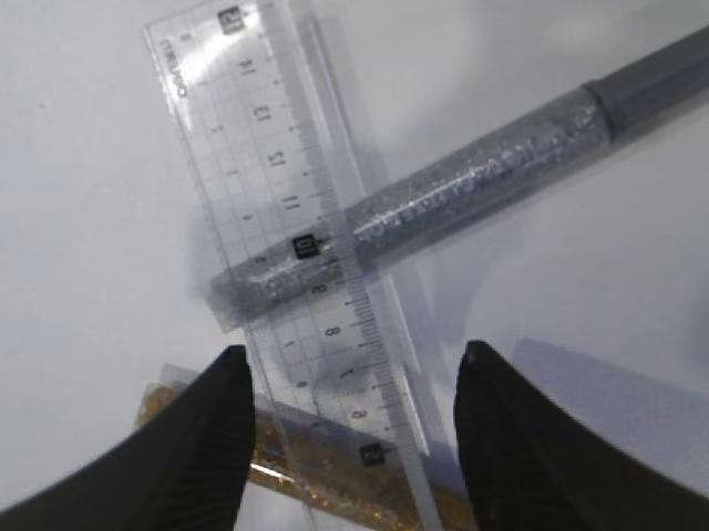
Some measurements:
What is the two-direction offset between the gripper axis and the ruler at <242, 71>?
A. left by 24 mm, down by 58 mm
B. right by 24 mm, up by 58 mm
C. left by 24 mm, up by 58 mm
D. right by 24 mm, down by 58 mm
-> C
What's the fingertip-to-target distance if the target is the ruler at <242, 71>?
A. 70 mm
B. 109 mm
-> A
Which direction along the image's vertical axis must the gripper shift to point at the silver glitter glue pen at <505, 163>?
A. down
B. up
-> B
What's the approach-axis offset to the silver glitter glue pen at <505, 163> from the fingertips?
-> 10 mm
